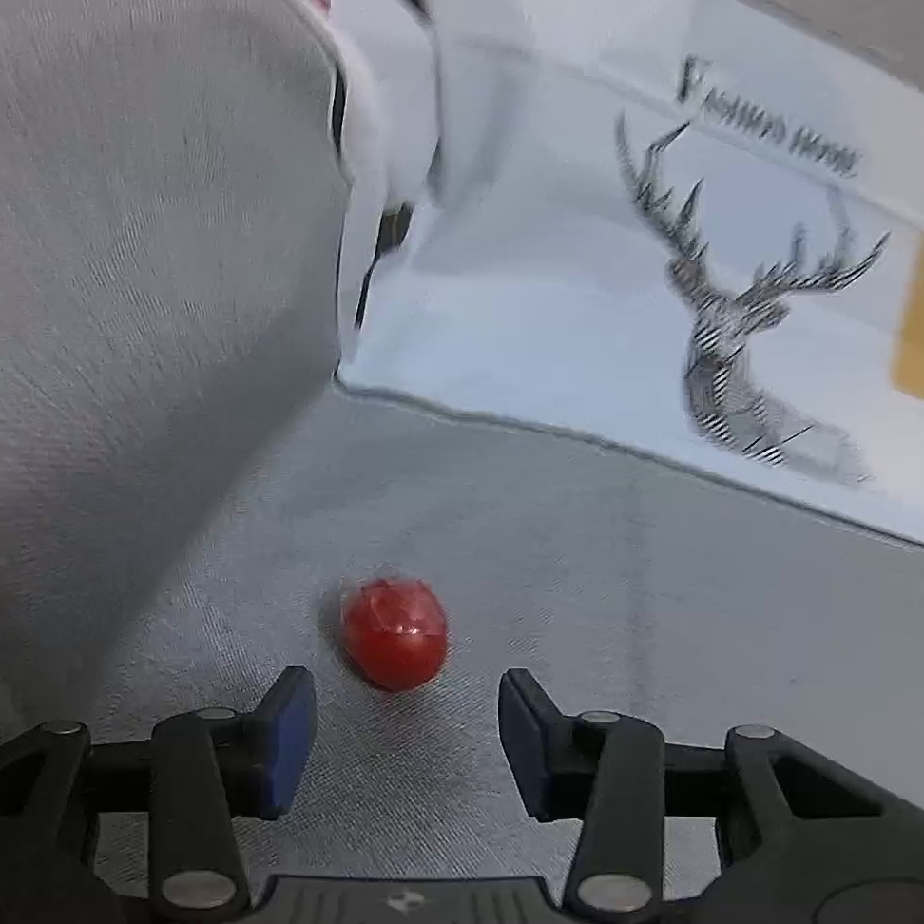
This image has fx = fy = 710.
If every pixel's y is replaced by the image height minus y, which side of the grey woven bedcover at (621, 602) does the small round glossy red fruit at (395, 632) land on, right or left?
Left
A guess about which side of the small round glossy red fruit at (395, 632) the grey woven bedcover at (621, 602) is on turned out correct. Which side was guessed, left or right?
Right
